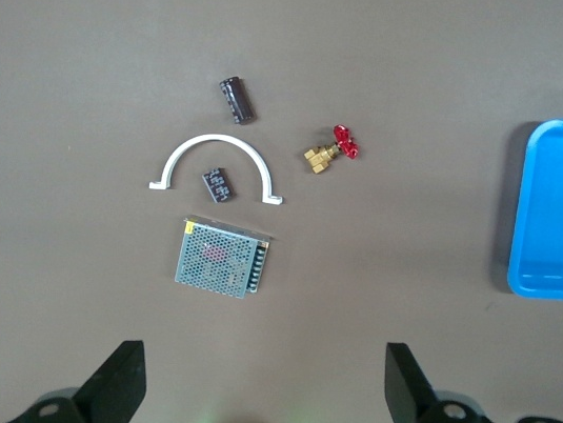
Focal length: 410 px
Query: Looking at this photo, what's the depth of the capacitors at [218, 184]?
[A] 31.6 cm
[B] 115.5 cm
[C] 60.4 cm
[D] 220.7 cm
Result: C
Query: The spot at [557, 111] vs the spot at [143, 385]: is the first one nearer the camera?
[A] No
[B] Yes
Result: A
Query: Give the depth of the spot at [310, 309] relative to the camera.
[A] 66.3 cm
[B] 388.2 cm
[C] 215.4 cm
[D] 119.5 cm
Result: A
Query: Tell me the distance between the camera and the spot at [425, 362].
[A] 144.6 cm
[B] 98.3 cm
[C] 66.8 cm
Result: C
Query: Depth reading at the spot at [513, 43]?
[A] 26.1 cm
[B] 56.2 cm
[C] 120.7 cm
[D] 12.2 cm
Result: B
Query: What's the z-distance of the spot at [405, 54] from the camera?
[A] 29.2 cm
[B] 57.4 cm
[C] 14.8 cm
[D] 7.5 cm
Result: B
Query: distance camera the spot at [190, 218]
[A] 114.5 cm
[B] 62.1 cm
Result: B
